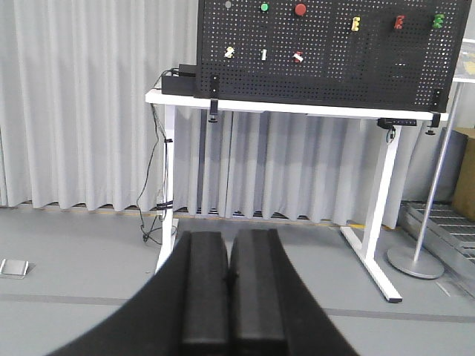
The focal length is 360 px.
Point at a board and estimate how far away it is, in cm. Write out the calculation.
Pixel: (326, 52)
Endpoints: (197, 41), (457, 56)
Apparent size = √((457 - 197)² + (56 - 41)²) = 260 px
True size ≈ 97.8 cm
Depth = focal length · true size / apparent size = 360 · 97.8 / 260 = 135.4 cm
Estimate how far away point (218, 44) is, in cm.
132.9
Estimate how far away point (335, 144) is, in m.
2.193
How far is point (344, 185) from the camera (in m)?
2.235
